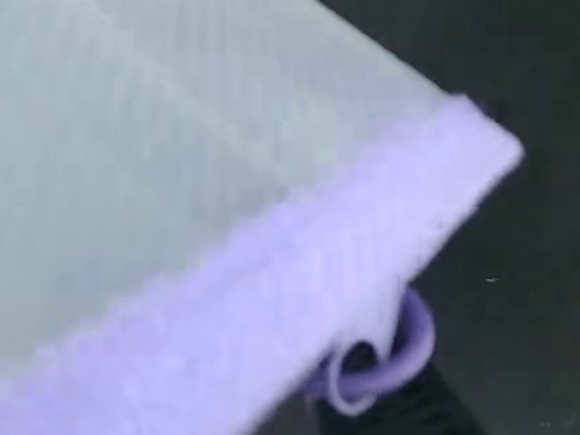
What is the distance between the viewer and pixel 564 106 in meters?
0.201

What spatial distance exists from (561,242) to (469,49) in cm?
8.2

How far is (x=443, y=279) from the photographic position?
9.13 inches

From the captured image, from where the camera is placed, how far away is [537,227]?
221mm

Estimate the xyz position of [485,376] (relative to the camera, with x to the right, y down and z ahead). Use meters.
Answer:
(0.079, 0.065, 0.251)

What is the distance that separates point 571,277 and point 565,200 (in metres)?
0.034

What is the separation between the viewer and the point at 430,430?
8.2 cm

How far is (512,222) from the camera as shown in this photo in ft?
0.726

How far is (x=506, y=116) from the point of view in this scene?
7.97 inches

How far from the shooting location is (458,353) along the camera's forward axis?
0.808ft

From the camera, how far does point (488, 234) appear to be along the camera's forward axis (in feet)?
0.734

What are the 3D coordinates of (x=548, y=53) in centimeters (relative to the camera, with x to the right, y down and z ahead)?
(8.2, -5.2, 19.3)

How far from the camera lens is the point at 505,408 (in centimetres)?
26.0

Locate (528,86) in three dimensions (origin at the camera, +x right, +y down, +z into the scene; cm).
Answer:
(7.8, -4.3, 19.8)
